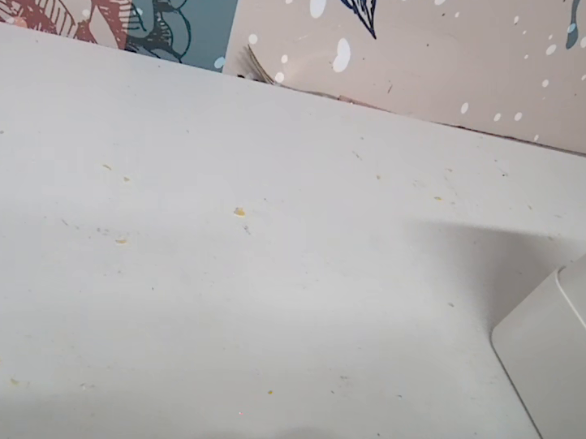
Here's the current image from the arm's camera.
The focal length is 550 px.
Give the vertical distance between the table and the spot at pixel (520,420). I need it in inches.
Its height is 0.0 inches.
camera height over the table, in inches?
The camera is at 8.7 inches.
